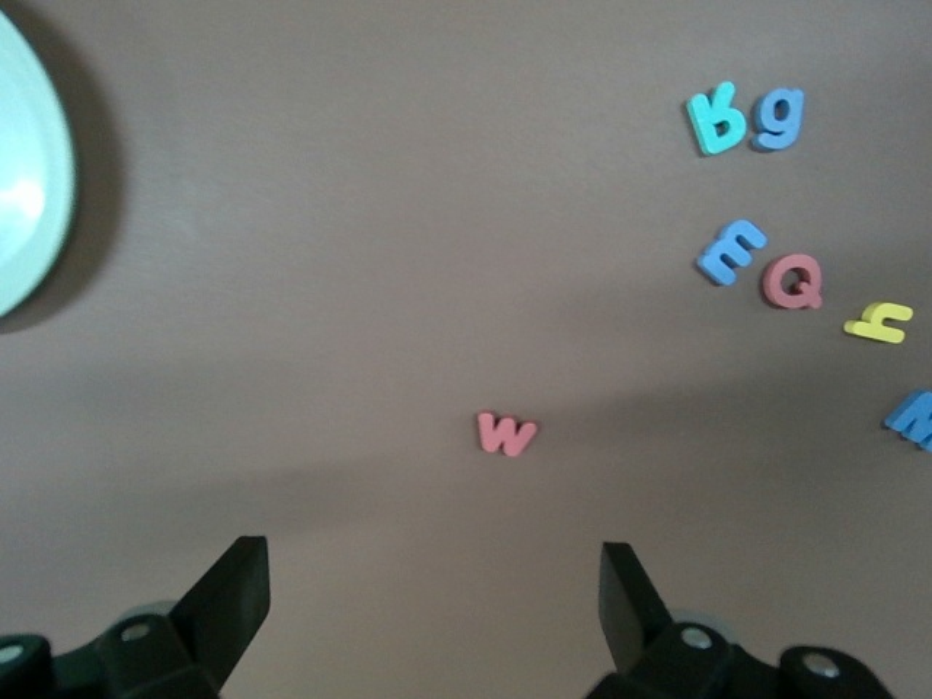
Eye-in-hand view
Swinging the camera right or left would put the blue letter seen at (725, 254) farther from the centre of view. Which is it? left
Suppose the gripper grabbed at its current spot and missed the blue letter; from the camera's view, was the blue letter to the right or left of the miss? right
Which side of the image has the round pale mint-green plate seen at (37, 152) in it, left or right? left
